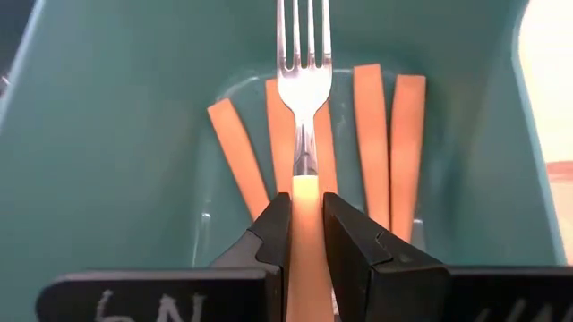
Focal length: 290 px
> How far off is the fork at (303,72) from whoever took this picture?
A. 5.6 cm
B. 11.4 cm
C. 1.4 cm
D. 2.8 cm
B.
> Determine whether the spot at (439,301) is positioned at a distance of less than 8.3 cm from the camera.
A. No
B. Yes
B.
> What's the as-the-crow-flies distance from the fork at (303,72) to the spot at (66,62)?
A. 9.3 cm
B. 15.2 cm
A.
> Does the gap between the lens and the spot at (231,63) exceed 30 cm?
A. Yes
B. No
B.
